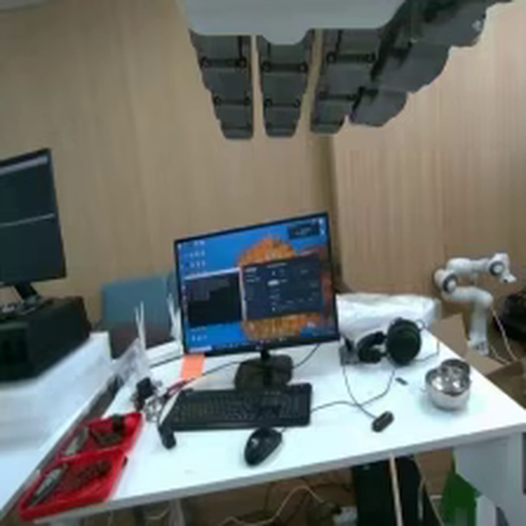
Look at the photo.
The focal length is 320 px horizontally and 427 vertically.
The physical width of the metal bowl @ (x=449, y=383) comes out to 10 centimeters.
Looking at the side desk @ (x=329, y=440) and the keyboard @ (x=238, y=407), what sits nearer the lens is the side desk.
